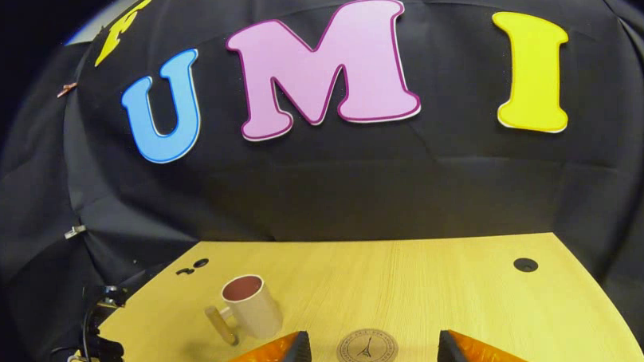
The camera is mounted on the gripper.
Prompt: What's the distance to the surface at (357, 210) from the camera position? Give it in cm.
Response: 59.0 cm

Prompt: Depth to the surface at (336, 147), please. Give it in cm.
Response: 52.6 cm

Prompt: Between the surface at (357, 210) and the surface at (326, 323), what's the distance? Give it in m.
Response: 0.306 m

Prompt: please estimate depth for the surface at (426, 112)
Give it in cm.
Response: 45.3 cm

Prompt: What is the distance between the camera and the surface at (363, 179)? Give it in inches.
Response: 21.6 in

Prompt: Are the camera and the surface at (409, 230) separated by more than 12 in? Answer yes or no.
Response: yes

